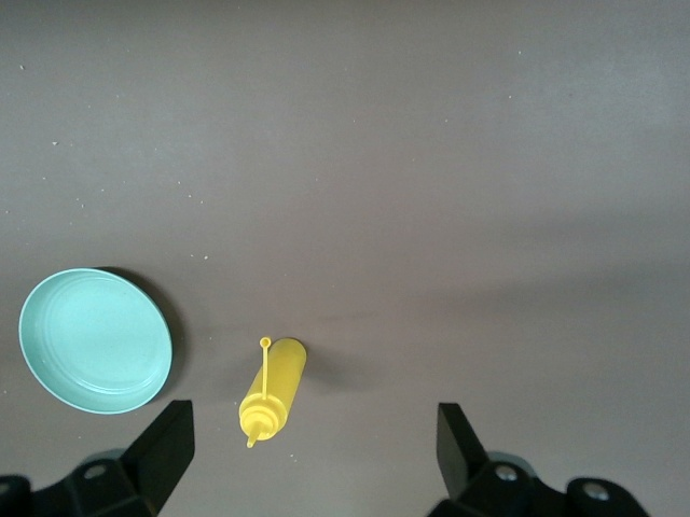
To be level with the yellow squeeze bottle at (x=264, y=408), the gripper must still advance nine centimetres.
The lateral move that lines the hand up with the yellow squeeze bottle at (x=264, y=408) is four centimetres to the left.
